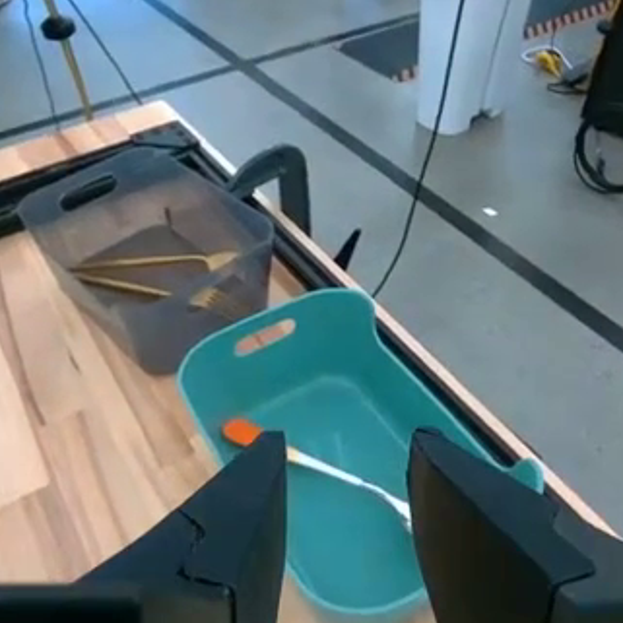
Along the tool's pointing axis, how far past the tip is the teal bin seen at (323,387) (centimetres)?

33.4 centimetres

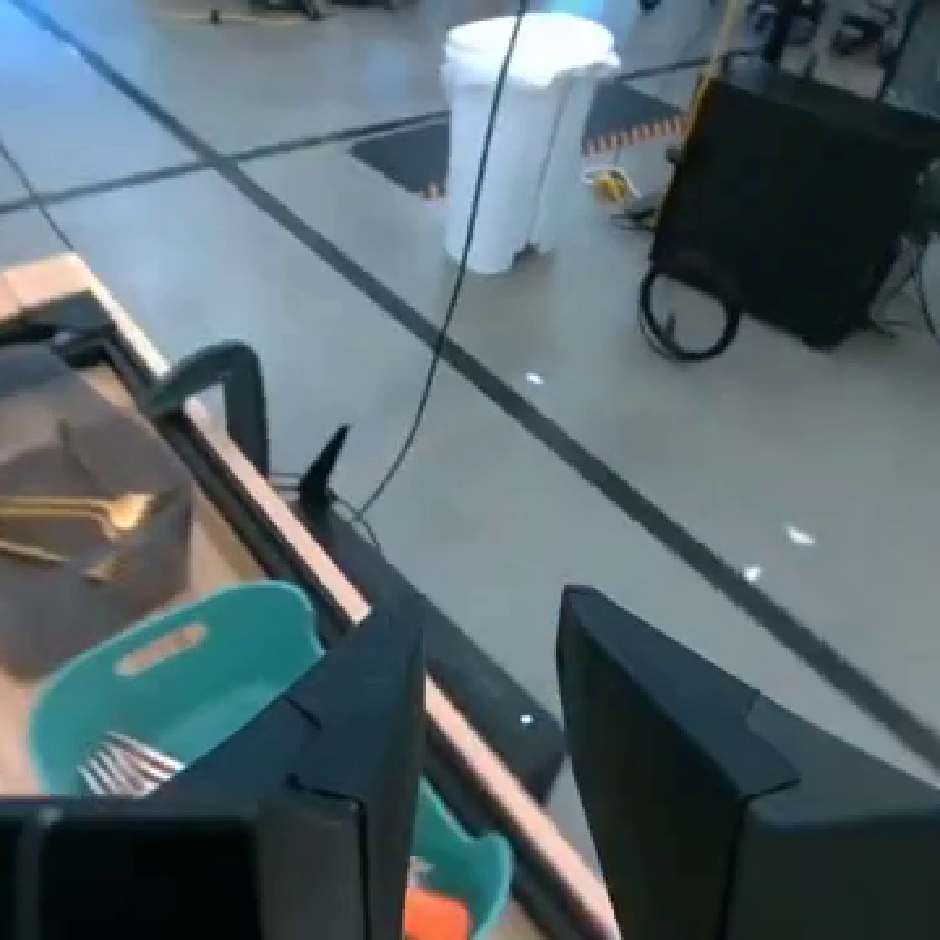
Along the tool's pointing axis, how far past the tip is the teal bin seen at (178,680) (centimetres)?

28.0 centimetres

